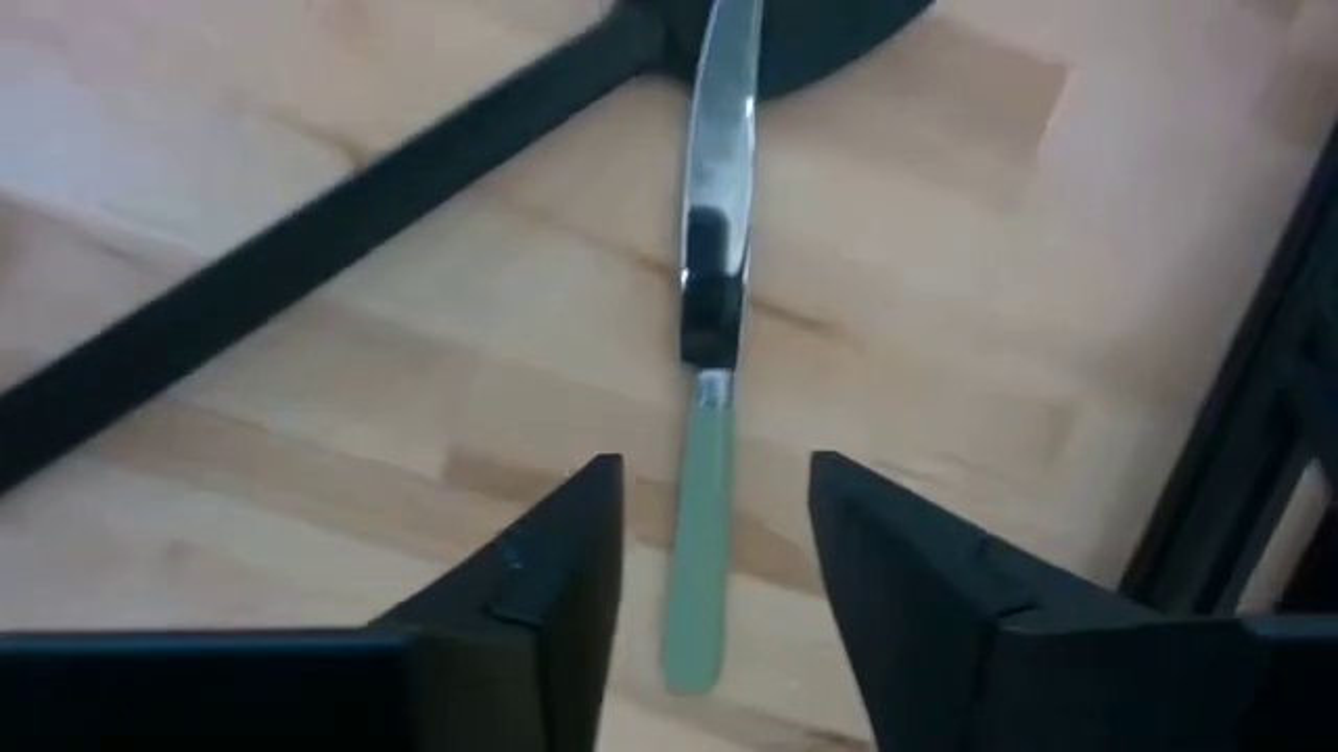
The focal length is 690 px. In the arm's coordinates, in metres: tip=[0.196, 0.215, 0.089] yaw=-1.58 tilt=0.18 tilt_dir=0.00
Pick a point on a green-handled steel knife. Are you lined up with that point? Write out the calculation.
Green-handled steel knife: at (707, 377)
Where the gripper would land: (704, 375)
Error right in the picture ≈ 0.001 m
Error up in the picture ≈ 0.000 m
Picture right, in the arm's axes = (cos(yaw), sin(yaw)) = (cos(-1.58), sin(-1.58)) = (-0.009, -1.000)
Picture up, in the arm's axes = (-sin(yaw), cos(yaw)) = (1.000, -0.009)
Move = error right × picture right + error up × picture up = 0.001 × (-0.009, -1.000) + 0.000 × (1.000, -0.009) = (0.000, -0.001) m
Target = tip + move = (0.196, 0.215) + (0.000, -0.001) = (0.196, 0.214) m
Distance to move = √(0.000² + (-0.001)²) = 0.001 m
Lined up (within 0.02 m)? 0.001 < 0.02, so yes
